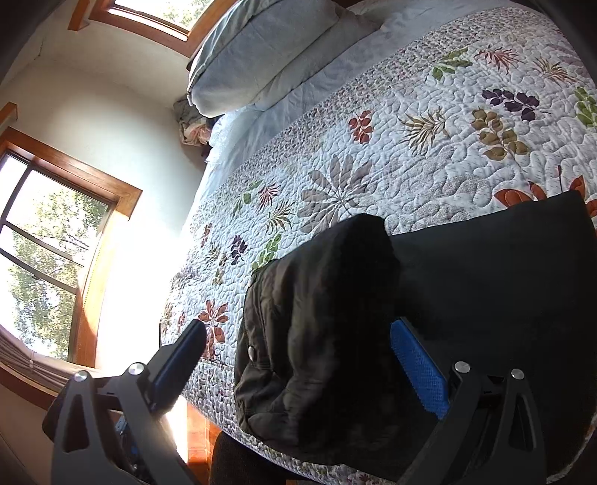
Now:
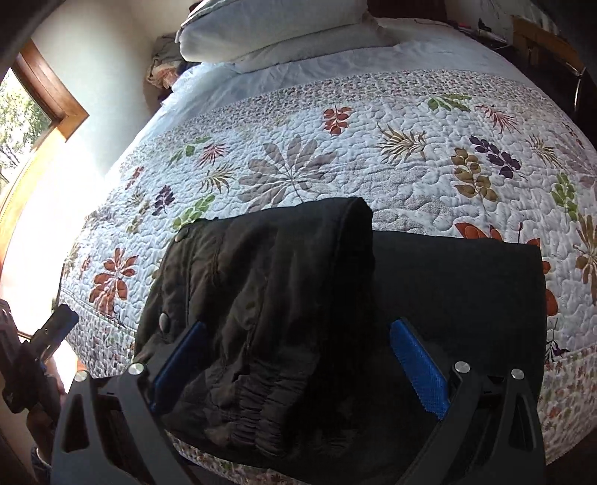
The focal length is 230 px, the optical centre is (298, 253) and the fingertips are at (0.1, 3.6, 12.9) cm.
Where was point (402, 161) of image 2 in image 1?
[429, 147]
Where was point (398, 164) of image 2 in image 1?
[427, 152]
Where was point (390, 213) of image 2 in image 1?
[431, 205]
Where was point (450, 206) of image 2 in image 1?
[485, 177]
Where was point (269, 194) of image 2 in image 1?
[325, 220]
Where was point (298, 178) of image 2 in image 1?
[346, 197]
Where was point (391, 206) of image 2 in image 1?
[432, 198]
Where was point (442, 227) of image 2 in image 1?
[482, 203]
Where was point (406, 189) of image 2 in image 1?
[440, 175]
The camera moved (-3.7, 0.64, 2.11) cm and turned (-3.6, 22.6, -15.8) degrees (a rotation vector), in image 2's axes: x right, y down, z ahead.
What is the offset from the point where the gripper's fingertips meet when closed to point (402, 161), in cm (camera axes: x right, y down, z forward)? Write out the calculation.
Match in image 1: (429, 147)
Lens distortion: too large to triangulate
Depth by eye: about 26.7 cm
Right of the camera: about 13.9 cm
Down from the camera: about -12.4 cm
From the fingertips = (right, down, depth) - fingertips = (13.9, -12.4, 26.7) - (0.1, 3.6, 12.9) = (13.8, -16.0, 13.8) cm
Between the fingers? no
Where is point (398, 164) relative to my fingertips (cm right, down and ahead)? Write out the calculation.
Match in image 1: (427, 152)
Lens distortion: too large to triangulate
Depth by eye: about 26.7 cm
Right of the camera: about 13.3 cm
Down from the camera: about -11.8 cm
From the fingertips = (right, down, depth) - fingertips = (13.3, -11.8, 26.7) - (0.1, 3.6, 12.9) = (13.2, -15.4, 13.8) cm
Between the fingers? no
